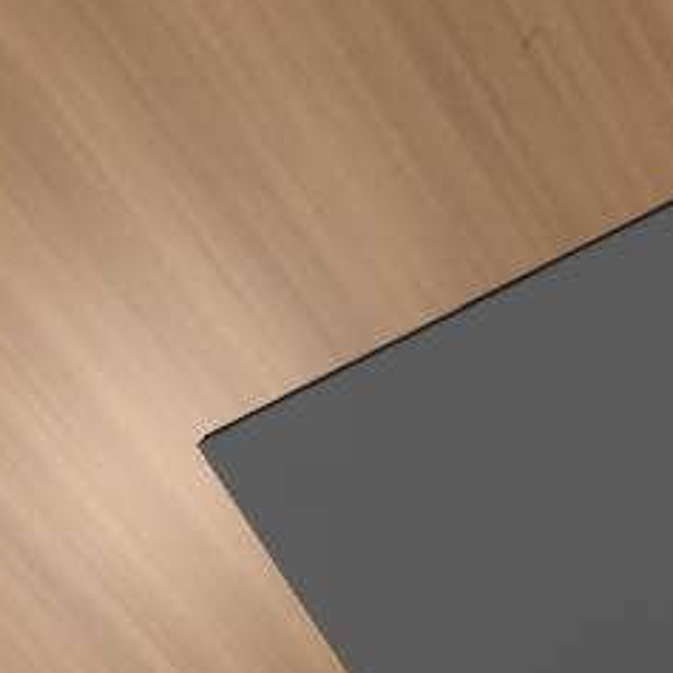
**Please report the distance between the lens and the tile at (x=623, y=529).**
Its depth is about 14cm.

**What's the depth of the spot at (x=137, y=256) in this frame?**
The depth is 15cm.

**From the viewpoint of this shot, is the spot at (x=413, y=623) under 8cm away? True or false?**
False

